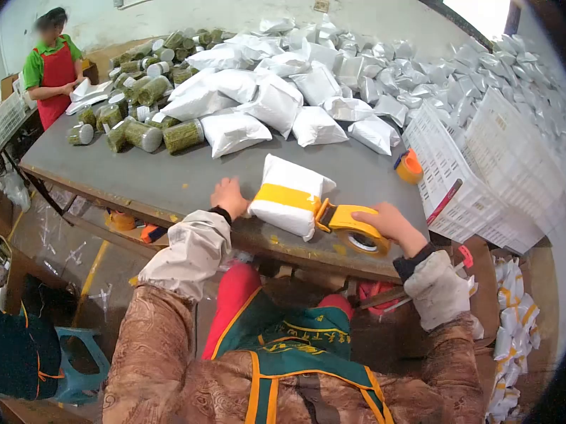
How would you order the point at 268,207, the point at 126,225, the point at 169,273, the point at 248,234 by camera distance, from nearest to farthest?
the point at 169,273, the point at 268,207, the point at 248,234, the point at 126,225

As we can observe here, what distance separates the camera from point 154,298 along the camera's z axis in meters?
0.239

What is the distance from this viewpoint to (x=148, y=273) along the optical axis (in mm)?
267

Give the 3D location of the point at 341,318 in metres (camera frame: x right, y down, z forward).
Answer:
(0.195, 0.343, 0.623)

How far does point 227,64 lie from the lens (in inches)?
23.69

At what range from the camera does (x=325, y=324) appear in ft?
1.937

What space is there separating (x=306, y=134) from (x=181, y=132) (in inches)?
15.68

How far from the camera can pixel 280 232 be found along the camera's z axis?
1.712 ft

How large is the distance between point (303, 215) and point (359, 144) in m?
0.497

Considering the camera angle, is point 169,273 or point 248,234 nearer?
point 169,273

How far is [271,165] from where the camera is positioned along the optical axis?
55.2 centimetres

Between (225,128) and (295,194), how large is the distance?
0.303 m

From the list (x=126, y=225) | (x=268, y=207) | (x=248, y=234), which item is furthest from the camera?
(x=126, y=225)

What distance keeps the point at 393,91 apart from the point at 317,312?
1.232 meters

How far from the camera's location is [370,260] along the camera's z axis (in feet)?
1.761

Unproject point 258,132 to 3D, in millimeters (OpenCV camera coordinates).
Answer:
(-73, -243, 633)

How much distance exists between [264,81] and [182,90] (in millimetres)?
298

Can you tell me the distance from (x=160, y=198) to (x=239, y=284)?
13.88 inches

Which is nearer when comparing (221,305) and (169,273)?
(169,273)

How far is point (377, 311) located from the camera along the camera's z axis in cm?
107.0

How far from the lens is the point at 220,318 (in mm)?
534

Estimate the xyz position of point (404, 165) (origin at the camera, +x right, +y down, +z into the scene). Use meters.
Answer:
(0.469, -0.175, 0.726)

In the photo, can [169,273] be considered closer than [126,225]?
Yes
